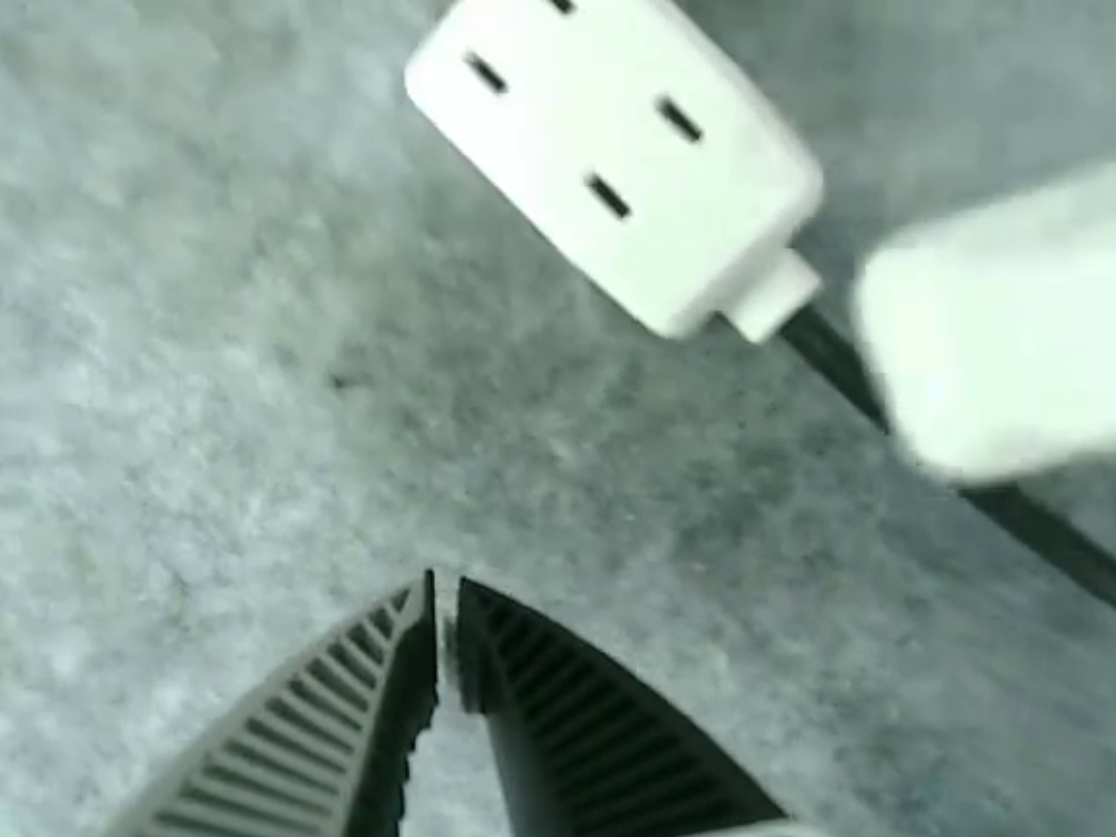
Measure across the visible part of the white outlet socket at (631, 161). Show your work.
Actual size ≈ 2.9 cm
Edges: (551, 242), (732, 61)
Size in the image = √((732 − 551)² + (242 − 61)²) = 256 px
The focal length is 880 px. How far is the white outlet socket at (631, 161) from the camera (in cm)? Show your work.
Distance from the camera = focal length × actual size ÷ size in the image = 880 × 2.9 ÷ 256 = 10.0 cm
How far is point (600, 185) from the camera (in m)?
0.106
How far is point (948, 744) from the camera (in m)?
0.129
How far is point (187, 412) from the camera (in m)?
0.147
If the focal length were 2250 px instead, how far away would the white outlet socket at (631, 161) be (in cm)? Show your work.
Distance from the camera = focal length × actual size ÷ size in the image = 2250 × 2.9 ÷ 256 = 25.5 cm
